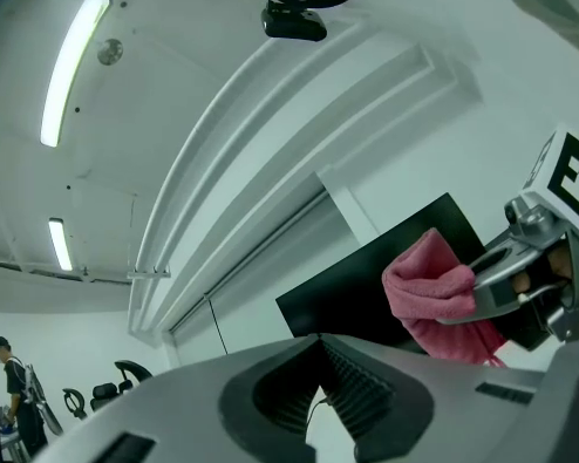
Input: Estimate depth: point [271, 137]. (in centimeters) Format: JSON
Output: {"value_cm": 107.0}
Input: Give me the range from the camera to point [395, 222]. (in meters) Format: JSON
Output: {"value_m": 0.703}
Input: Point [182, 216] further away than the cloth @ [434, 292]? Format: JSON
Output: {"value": true}
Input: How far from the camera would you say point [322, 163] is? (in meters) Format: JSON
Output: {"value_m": 0.969}
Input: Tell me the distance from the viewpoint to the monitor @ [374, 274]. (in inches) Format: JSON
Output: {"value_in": 16.8}
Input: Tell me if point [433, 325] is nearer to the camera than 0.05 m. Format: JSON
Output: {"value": false}
